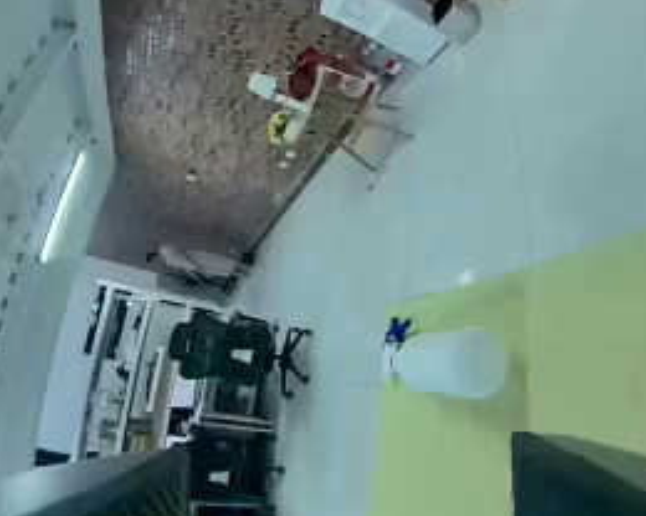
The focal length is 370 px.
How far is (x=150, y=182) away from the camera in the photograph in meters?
5.022

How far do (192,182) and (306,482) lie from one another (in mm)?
3924

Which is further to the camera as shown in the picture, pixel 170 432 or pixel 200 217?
pixel 200 217

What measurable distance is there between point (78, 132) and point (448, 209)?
4.472m

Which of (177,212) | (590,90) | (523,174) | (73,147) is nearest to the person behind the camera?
(590,90)

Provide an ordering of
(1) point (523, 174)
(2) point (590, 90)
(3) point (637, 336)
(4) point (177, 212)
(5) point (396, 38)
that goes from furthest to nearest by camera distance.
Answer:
(4) point (177, 212), (5) point (396, 38), (1) point (523, 174), (2) point (590, 90), (3) point (637, 336)

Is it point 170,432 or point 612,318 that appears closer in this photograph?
point 612,318

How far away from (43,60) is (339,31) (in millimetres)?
2496

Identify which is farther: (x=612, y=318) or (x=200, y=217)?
(x=200, y=217)

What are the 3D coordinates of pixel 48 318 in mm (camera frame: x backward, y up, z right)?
(-3767, -675, -3130)

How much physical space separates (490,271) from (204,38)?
114.03 inches

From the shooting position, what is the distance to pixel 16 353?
3207mm

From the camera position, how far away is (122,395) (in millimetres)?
3563

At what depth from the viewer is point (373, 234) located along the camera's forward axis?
2555 mm

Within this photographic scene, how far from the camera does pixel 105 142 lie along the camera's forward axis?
167.36 inches

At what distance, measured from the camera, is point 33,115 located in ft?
9.581

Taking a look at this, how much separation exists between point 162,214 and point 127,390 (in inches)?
125.57

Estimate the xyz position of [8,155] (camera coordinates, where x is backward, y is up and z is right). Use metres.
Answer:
(-2.410, 0.797, -2.428)

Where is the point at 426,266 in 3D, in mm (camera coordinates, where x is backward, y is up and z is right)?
(-1902, -45, 536)

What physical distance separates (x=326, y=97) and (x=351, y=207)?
2.937ft

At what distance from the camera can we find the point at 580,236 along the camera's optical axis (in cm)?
108.9

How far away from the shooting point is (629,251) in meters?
0.306

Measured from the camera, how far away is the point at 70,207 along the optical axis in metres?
4.126
